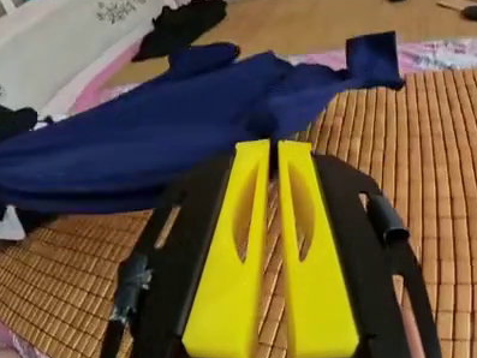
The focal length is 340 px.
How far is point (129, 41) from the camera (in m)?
1.75
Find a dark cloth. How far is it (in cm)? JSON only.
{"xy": [173, 29], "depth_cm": 164.8}
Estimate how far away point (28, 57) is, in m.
1.25
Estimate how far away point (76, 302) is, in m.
0.57
